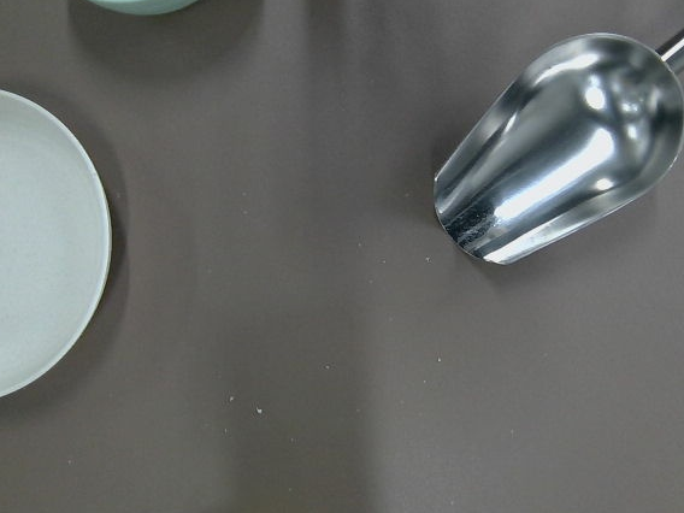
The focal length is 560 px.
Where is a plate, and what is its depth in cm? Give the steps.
Position in the image: (46, 228)
Edges: (45, 111), (45, 371)
Apparent size = 371 − 111 = 260 px
Actual size ≈ 16.3 cm
Distance from the camera = focal length × actual size ÷ apparent size = 560 × 16.3 ÷ 260 = 35.1 cm
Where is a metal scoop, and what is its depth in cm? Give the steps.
Position in the image: (584, 131)
Edges: (563, 42), (646, 190)
Apparent size = √((646 − 563)² + (190 − 42)²) = 170 px
Actual size ≈ 9.5 cm
Distance from the camera = focal length × actual size ÷ apparent size = 560 × 9.5 ÷ 170 = 31.3 cm
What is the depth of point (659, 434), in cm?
33.2
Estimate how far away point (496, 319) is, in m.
0.344
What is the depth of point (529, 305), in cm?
34.3
